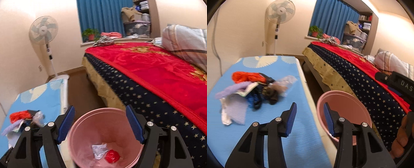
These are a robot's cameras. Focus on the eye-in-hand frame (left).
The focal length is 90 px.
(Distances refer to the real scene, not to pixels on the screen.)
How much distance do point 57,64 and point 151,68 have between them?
5.026ft

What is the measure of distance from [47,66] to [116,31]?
1.938 meters

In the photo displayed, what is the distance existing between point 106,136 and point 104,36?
95.1 centimetres

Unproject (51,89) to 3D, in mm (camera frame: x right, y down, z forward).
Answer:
(-319, 32, 485)

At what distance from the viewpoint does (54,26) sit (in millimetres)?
905

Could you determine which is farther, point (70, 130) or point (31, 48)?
point (31, 48)

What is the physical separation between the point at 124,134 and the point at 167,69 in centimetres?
31.9

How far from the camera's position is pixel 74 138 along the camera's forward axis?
9.90 inches

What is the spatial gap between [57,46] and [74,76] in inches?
24.78

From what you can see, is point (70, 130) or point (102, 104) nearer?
point (70, 130)

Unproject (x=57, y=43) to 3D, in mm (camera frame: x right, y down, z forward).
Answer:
(-779, -692, 1255)

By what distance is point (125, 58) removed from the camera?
16.96 inches

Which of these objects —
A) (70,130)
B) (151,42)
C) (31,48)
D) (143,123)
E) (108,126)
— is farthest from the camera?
(151,42)

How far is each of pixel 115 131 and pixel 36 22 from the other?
4.829 feet

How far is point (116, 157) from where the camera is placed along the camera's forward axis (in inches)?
13.50

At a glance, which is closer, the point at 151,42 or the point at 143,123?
the point at 143,123

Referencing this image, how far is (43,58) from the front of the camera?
4.148 feet

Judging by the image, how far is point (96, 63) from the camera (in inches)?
22.67

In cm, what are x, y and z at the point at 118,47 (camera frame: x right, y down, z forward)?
(14.3, -34.4, 77.2)

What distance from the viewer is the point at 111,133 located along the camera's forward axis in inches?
15.17

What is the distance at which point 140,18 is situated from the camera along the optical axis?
1759mm

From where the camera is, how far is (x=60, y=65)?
1440 mm

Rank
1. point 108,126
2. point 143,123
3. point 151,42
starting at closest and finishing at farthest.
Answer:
point 143,123 → point 108,126 → point 151,42
